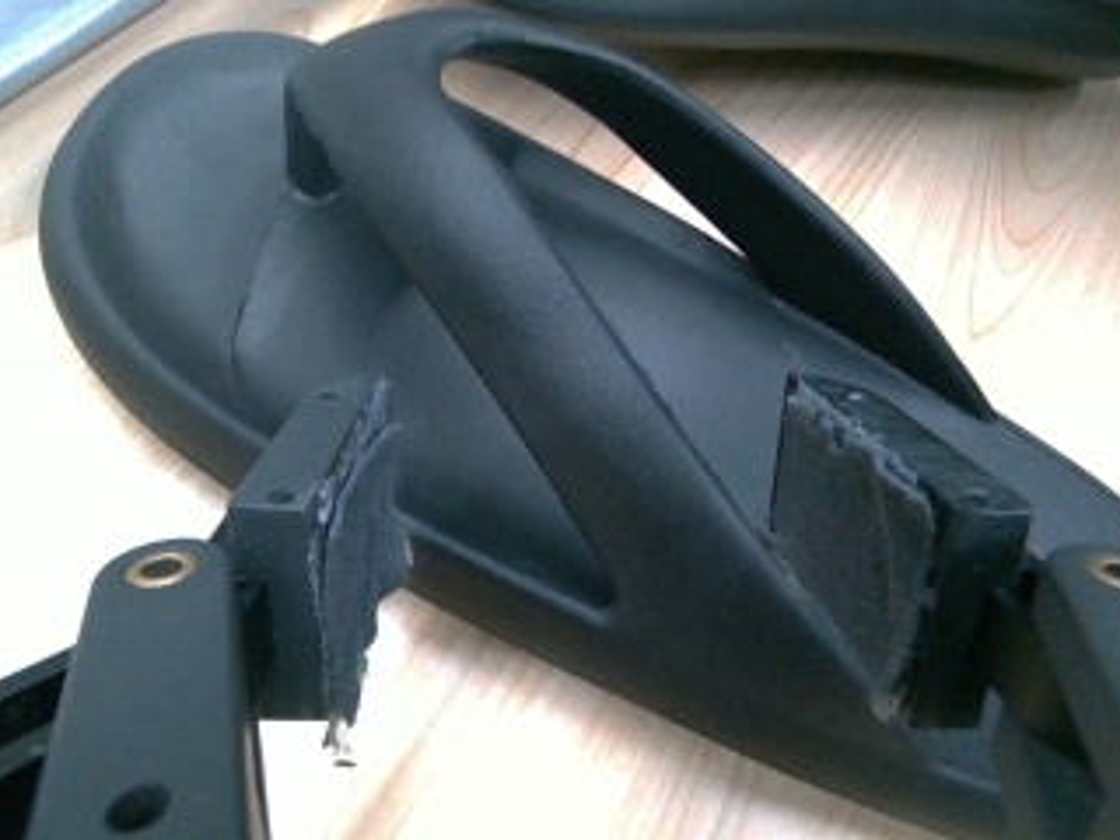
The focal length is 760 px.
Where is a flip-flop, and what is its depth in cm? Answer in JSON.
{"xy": [313, 232], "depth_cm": 17.8}
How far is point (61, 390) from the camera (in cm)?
16.7
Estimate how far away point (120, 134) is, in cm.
17.8
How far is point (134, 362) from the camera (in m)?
0.15
